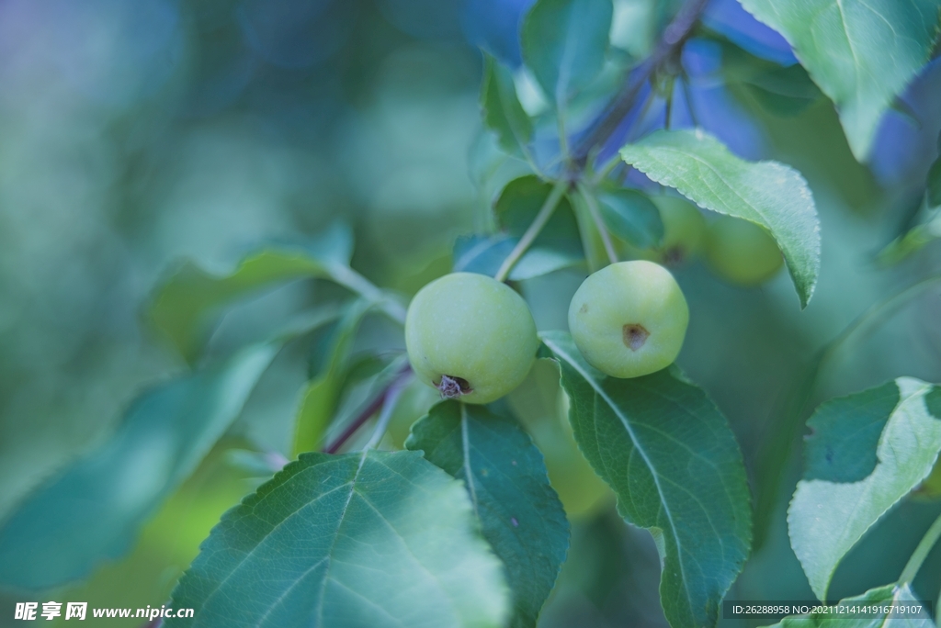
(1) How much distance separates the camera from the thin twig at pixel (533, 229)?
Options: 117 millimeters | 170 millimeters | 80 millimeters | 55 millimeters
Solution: 170 millimeters
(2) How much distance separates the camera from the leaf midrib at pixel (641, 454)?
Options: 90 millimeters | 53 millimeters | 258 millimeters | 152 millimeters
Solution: 152 millimeters
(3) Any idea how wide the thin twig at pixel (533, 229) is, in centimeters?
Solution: 0.2 centimeters
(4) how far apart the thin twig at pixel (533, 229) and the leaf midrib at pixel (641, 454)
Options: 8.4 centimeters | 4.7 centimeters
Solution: 4.7 centimeters
